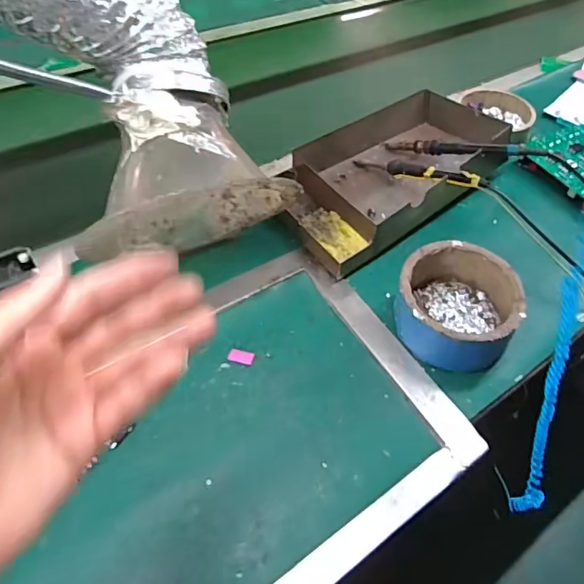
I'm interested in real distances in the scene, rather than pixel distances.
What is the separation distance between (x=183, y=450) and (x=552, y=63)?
94.5cm

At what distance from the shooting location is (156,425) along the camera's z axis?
0.501m

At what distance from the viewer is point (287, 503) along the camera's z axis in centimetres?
45.2

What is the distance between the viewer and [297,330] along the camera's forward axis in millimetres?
545

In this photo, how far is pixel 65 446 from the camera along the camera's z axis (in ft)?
0.812

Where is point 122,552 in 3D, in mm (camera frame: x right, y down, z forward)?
(-124, 189, 444)

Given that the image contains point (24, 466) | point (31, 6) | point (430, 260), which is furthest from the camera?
point (430, 260)

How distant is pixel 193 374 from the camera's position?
52.8cm

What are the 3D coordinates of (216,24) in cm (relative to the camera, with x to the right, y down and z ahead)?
(-15.8, -57.6, 100.5)

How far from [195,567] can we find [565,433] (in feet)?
3.725

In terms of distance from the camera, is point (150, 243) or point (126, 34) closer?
point (126, 34)

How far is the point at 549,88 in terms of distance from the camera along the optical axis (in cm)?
83.4

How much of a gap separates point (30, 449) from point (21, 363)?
3.6 cm

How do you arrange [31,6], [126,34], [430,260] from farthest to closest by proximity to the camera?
[430,260]
[126,34]
[31,6]

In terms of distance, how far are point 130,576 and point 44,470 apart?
237mm

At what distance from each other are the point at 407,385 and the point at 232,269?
0.260 metres

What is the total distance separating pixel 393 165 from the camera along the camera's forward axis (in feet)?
2.120

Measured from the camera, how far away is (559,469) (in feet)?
3.951

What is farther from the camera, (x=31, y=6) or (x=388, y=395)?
(x=388, y=395)

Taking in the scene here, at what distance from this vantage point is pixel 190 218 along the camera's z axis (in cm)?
59.0

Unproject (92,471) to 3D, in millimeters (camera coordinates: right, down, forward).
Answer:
(-161, 141, 478)

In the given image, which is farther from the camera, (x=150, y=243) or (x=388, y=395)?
(x=150, y=243)

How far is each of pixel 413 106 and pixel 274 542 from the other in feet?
1.952
